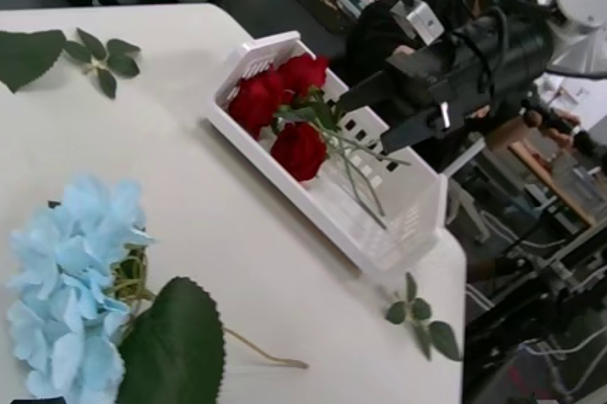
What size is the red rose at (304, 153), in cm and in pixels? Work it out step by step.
Actual size ≈ 7.1 cm
Edge pixels: (282, 131), (318, 167)
Size in pixels = √((318 − 282)² + (167 − 131)²) = 51 px
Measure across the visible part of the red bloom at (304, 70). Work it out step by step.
Actual size ≈ 5.2 cm
Edge pixels: (298, 57), (312, 87)
Size in pixels = √((312 − 298)² + (87 − 57)²) = 33 px
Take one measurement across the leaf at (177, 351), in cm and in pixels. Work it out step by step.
Actual size ≈ 6.6 cm
Edge pixels: (124, 341), (222, 360)
Size in pixels = √((222 − 124)² + (360 − 341)²) = 100 px
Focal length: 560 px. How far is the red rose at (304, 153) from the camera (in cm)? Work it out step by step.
Distance = focal length × actual size ÷ size in pixels = 560 × 7.1 ÷ 51 = 78.0 cm
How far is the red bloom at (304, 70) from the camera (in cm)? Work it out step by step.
Distance = focal length × actual size ÷ size in pixels = 560 × 5.2 ÷ 33 = 88.2 cm
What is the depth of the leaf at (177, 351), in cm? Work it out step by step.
Distance = focal length × actual size ÷ size in pixels = 560 × 6.6 ÷ 100 = 37.0 cm
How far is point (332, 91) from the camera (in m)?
0.946
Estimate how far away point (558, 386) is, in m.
2.890
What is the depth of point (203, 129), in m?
0.754
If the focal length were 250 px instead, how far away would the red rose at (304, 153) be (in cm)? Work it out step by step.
Distance = focal length × actual size ÷ size in pixels = 250 × 7.1 ÷ 51 = 34.8 cm
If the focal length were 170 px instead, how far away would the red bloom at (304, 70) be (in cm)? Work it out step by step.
Distance = focal length × actual size ÷ size in pixels = 170 × 5.2 ÷ 33 = 26.8 cm
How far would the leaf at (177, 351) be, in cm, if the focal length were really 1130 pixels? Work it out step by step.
Distance = focal length × actual size ÷ size in pixels = 1130 × 6.6 ÷ 100 = 74.6 cm
